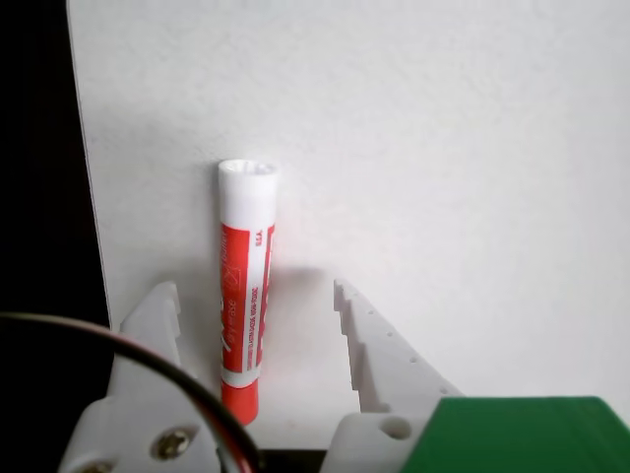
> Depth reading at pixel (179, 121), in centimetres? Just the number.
12.1
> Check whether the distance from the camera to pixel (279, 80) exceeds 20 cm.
No.
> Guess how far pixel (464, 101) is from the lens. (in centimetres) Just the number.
12.1
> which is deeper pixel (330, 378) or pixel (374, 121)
pixel (330, 378)
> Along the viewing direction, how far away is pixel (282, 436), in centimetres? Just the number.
18.1
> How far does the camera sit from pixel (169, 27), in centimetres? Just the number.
10.9
